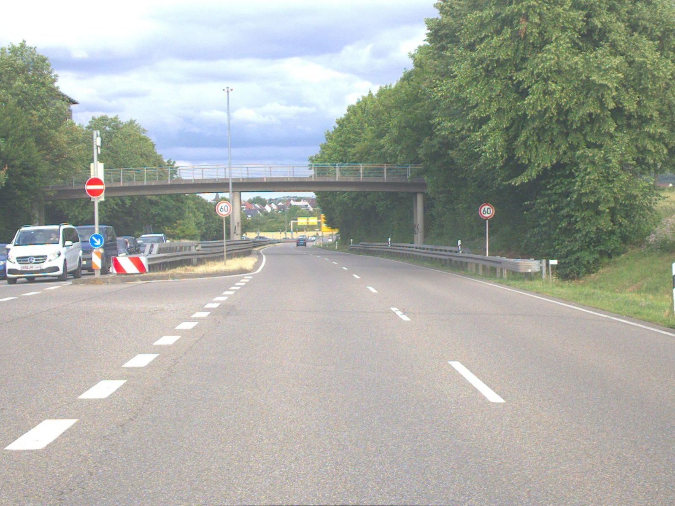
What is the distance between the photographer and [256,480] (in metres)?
8.78

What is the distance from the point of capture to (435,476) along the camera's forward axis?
29.8ft

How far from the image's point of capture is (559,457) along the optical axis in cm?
981

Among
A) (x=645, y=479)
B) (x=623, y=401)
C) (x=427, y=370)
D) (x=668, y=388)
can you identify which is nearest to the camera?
(x=645, y=479)

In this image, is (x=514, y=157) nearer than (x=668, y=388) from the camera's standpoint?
No

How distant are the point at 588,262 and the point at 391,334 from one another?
27834 millimetres

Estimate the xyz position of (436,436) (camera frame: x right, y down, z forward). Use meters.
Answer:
(0.74, 1.36, 10.80)

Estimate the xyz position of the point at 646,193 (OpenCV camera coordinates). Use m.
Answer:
(9.74, -1.86, 45.74)

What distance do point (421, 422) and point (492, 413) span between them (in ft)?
3.14

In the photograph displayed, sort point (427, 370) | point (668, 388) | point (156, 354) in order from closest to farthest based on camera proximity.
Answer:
point (668, 388) → point (427, 370) → point (156, 354)

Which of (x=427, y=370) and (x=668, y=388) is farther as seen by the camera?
(x=427, y=370)

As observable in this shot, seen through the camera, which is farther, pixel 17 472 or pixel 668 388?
pixel 668 388

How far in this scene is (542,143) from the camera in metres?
47.6

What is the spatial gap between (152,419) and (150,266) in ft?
114

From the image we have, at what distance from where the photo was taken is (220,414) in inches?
476

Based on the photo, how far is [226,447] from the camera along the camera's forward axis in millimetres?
10228

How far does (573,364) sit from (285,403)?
5161 mm

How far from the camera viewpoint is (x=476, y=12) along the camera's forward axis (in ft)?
171

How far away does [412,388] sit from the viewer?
13985 mm

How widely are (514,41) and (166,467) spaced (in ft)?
128

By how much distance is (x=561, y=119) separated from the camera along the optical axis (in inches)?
1835

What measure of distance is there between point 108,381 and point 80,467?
5.17 meters

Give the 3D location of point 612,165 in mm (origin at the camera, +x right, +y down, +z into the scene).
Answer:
(8721, -2761, 45911)
